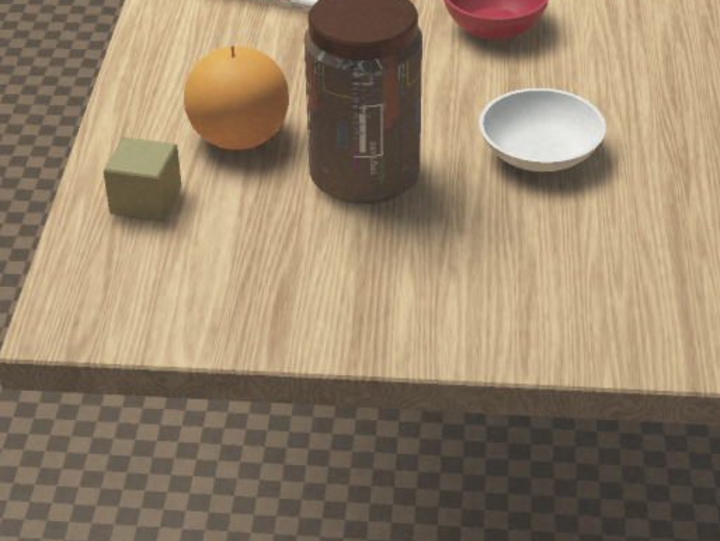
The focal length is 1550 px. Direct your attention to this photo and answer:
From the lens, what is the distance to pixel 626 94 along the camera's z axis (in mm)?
1275

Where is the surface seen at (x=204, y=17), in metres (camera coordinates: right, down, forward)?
(-0.138, -0.224, 1.373)

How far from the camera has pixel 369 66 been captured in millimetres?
1086

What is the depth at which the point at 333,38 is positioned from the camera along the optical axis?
1.081 meters

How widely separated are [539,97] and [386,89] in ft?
0.605

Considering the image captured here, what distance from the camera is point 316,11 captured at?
1107 millimetres

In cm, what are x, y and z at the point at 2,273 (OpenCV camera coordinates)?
(-52.0, 0.4, 224.1)

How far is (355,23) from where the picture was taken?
1095 millimetres

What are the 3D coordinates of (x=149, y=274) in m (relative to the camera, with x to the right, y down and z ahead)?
(-0.152, 0.003, 1.114)

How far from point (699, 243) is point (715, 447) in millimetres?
900

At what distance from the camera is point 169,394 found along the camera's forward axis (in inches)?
41.64

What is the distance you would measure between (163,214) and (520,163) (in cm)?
27.0

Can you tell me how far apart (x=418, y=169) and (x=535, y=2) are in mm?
251

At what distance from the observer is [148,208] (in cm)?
115.2

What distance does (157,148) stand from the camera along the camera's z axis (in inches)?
45.50

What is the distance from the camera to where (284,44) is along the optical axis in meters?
1.338

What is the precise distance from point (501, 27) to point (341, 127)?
0.807 feet
